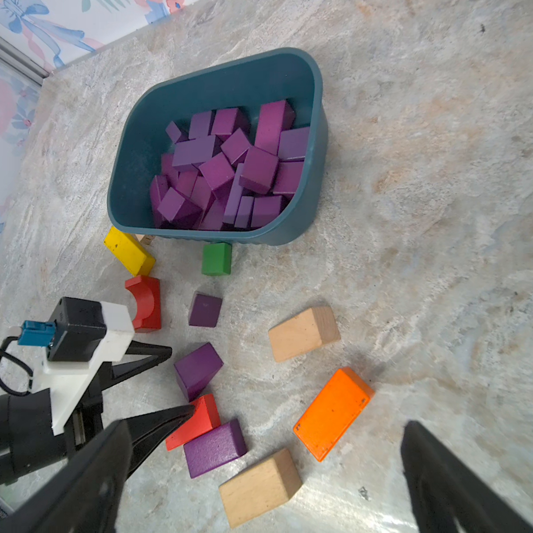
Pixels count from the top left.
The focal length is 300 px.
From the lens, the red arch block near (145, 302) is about 36.8 centimetres away.
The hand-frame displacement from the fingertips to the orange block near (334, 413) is 4.7 centimetres right, 11.1 centimetres down and 9.8 centimetres forward.
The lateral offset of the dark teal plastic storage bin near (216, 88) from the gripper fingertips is 6.1 centimetres left.
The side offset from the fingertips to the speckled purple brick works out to 5.7 centimetres left.
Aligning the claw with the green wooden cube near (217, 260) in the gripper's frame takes 6.2 centimetres left and 5.4 centimetres down.
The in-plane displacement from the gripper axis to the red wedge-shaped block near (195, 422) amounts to 7.9 centimetres left and 17.9 centimetres down.
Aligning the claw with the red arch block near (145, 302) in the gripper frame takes 15.8 centimetres left and 11.3 centimetres down.
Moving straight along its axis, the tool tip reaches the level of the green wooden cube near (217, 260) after 23.6 centimetres.
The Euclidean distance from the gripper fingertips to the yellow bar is 36.1 centimetres.
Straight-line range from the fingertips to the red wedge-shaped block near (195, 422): 24.1 centimetres.
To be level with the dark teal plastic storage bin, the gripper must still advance 29.2 centimetres.
